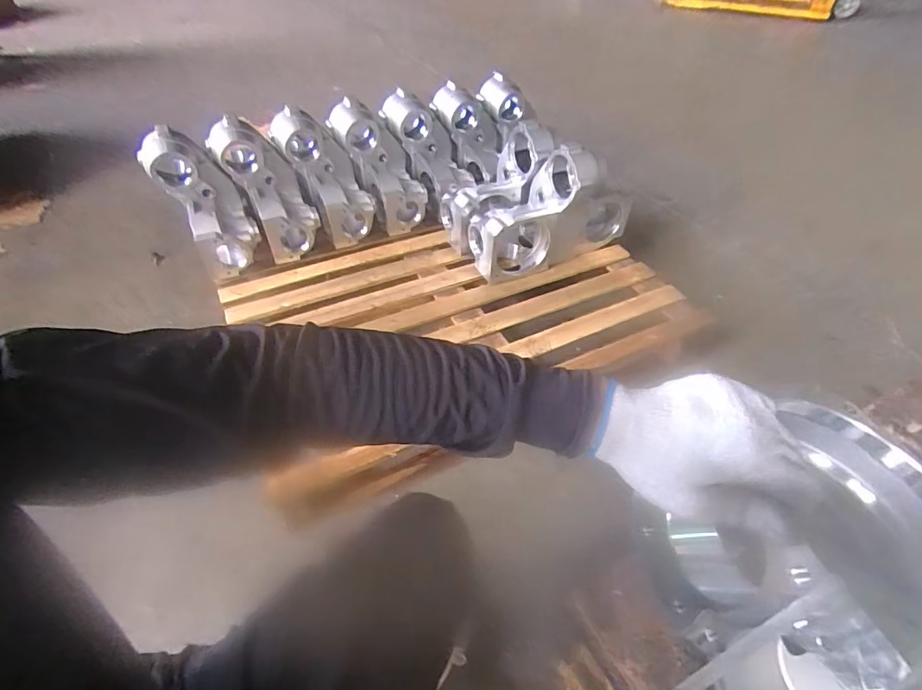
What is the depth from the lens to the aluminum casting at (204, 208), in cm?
126.9
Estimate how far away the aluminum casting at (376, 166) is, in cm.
143.8
